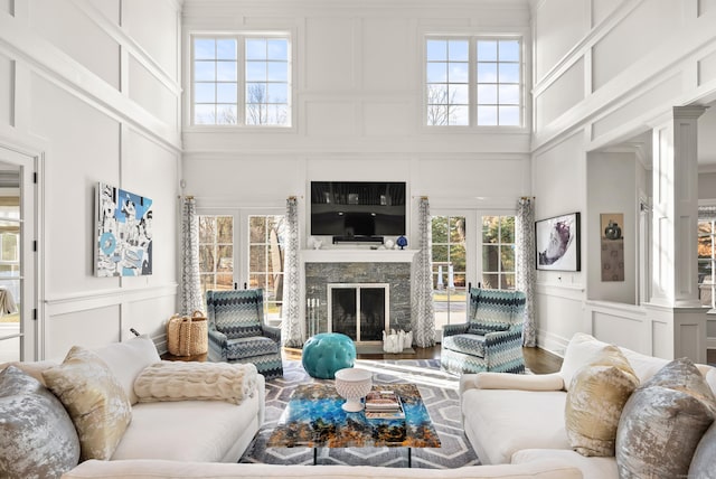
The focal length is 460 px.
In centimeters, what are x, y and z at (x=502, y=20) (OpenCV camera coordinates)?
(218, -329, 686)

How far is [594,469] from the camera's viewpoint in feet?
6.04

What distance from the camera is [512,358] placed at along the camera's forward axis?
4.78 meters

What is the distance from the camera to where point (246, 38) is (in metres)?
6.98

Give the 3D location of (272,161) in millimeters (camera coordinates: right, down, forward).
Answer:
(-1281, -1164, 6824)

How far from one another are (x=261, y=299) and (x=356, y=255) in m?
1.84

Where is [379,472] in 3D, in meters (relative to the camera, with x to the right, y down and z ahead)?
(0.05, 0.56, 1.10)

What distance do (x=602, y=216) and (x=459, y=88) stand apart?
295 centimetres

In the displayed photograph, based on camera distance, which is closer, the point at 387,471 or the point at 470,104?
the point at 387,471

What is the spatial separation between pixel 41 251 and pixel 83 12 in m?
2.34

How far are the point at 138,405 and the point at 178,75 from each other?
5.49 metres

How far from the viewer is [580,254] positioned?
5.43 m

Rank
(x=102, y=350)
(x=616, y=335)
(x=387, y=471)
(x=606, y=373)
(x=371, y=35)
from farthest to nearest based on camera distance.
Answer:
(x=371, y=35), (x=616, y=335), (x=102, y=350), (x=606, y=373), (x=387, y=471)

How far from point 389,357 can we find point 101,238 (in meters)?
3.58

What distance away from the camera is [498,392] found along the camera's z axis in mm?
2879

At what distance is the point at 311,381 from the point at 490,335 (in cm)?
188

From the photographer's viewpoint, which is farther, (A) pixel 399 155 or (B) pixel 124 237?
(A) pixel 399 155

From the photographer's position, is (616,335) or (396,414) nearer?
(396,414)

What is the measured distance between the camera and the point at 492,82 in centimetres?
700

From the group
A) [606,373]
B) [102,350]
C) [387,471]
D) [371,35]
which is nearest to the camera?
[387,471]

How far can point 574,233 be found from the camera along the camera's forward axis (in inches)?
217

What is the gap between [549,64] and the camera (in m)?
6.25

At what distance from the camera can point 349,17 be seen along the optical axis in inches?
266
